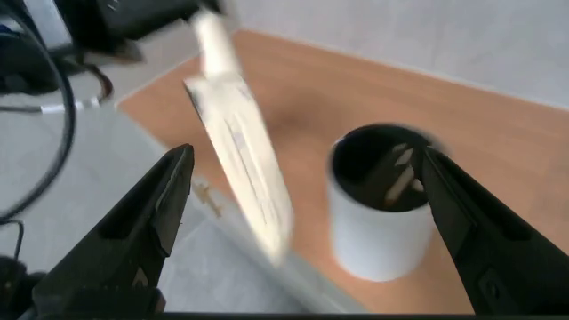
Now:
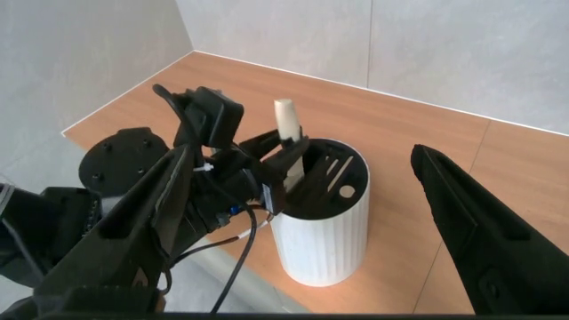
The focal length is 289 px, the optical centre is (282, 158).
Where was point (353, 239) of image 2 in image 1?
[415, 235]
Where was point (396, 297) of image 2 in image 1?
[456, 300]
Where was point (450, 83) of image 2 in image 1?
[532, 69]
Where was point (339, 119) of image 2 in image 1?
[395, 104]
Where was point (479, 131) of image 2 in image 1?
[563, 126]
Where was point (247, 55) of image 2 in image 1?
[298, 32]
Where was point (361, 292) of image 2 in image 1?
[415, 291]
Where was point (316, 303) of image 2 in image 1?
[365, 296]
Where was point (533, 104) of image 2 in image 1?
out of view
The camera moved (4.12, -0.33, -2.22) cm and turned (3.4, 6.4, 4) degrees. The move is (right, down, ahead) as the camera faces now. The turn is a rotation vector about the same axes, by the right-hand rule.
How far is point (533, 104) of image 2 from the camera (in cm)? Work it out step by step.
Same point in image 1: out of view, so can't triangulate
Depth by eye ≈ 61.9 cm
